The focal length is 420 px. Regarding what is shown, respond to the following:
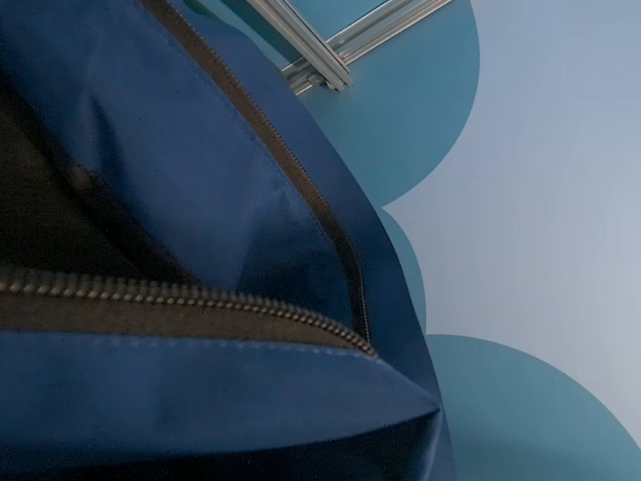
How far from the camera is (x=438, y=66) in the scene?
0.683 metres

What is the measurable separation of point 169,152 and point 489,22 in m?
0.643

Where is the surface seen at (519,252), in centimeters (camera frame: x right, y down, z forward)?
(30.7, 1.8, 60.2)

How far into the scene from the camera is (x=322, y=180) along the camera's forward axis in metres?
0.175

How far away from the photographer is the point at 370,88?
0.737 metres

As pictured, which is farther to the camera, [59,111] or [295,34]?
[295,34]

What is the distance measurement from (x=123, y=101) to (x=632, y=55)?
667mm

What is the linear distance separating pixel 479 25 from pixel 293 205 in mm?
627

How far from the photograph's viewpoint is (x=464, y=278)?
2.099 feet

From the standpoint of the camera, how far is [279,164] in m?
0.174

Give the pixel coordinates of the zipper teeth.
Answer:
(129, 291)

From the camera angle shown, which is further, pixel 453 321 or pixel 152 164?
pixel 453 321

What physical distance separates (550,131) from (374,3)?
1.101ft

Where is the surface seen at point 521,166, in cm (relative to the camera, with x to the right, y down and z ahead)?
(31.2, -10.5, 60.9)

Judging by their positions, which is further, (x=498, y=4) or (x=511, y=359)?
(x=498, y=4)

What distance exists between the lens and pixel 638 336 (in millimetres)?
517

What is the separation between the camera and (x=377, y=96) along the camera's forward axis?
730 mm

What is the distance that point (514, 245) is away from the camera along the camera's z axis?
1.990 feet
